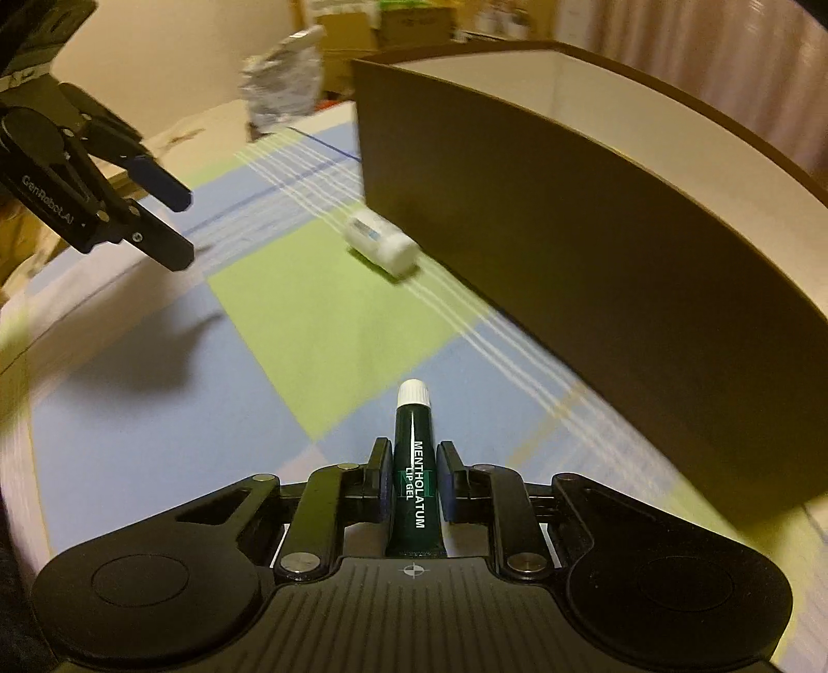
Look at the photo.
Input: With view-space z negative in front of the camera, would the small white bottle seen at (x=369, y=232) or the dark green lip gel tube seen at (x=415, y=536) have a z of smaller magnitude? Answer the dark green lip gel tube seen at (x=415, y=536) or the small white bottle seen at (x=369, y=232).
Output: the dark green lip gel tube
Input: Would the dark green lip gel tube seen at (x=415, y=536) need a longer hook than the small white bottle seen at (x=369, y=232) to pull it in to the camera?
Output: no
